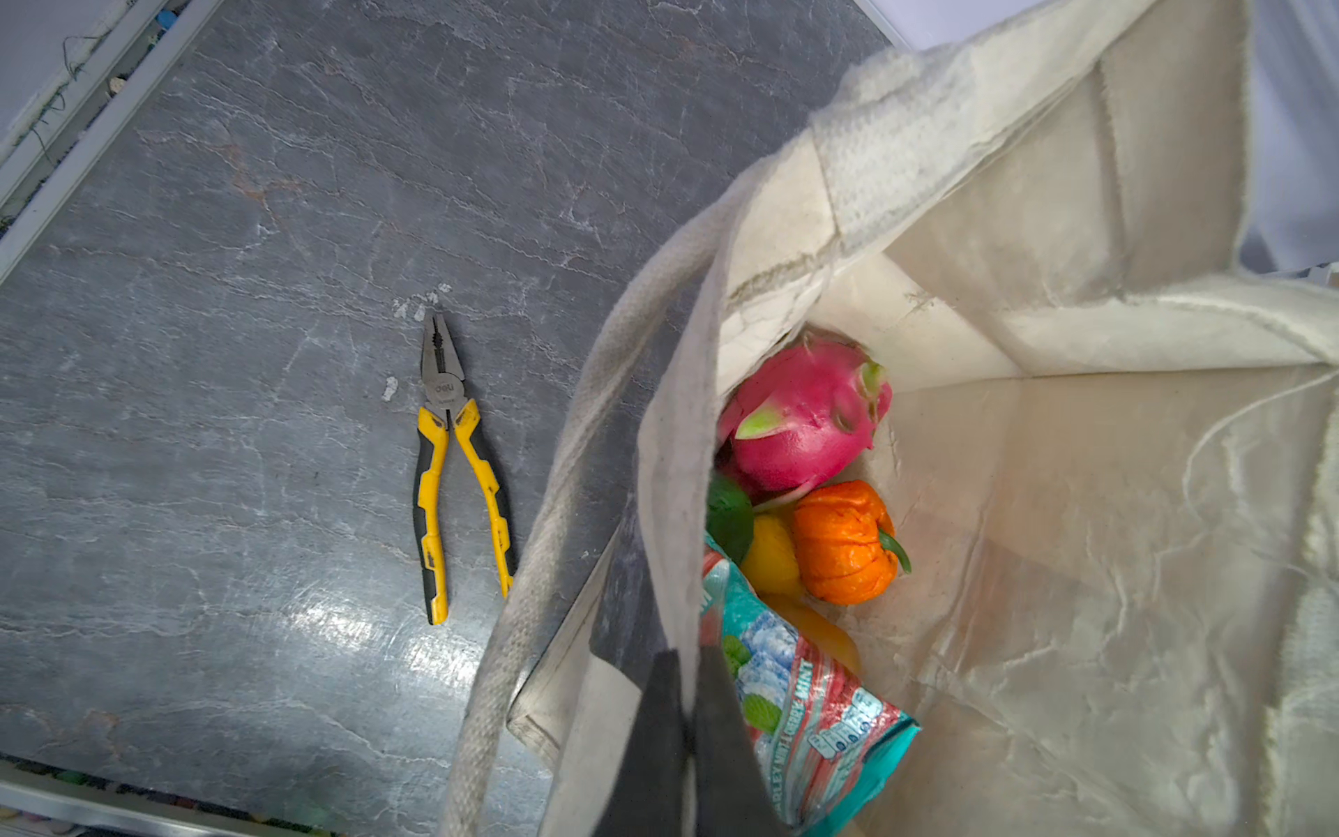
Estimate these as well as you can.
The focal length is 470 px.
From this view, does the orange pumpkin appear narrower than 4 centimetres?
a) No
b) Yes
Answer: a
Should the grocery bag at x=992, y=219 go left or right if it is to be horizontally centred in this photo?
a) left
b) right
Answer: a
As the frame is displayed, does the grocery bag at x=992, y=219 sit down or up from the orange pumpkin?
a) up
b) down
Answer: a
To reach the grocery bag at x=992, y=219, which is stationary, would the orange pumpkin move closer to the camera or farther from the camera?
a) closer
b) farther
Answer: a
